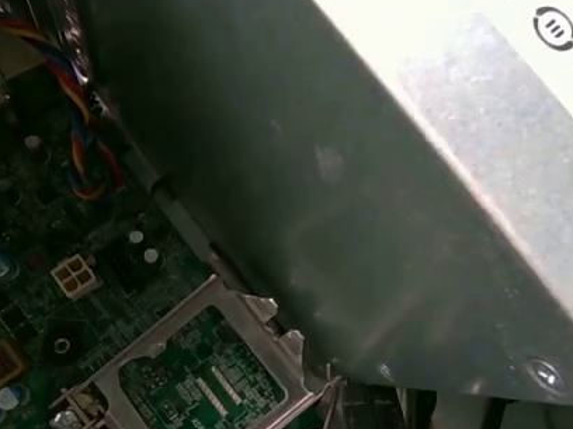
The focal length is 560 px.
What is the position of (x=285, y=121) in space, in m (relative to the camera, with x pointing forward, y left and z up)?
(0.090, 0.000, 0.015)

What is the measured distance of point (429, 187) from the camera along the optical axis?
67 mm

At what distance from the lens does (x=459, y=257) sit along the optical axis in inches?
2.78

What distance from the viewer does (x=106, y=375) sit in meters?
0.17

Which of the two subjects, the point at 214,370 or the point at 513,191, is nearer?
the point at 513,191

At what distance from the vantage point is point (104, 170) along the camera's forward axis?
0.19m

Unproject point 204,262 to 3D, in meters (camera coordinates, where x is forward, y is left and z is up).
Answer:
(0.192, 0.027, -0.016)

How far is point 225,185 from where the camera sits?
0.15 m

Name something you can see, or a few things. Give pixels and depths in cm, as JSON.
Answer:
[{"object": "dull grey sheet-metal power-supply box", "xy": [350, 160], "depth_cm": 8.0}]

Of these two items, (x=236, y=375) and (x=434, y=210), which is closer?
(x=434, y=210)

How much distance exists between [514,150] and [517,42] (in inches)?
0.58

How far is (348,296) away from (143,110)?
0.299 ft

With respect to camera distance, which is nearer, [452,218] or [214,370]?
[452,218]

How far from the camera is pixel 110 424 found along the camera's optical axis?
16.9cm

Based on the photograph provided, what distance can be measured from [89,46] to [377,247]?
127mm

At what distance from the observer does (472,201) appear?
0.201 ft

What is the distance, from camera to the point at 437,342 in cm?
9.4

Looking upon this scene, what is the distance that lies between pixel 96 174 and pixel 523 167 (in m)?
0.16
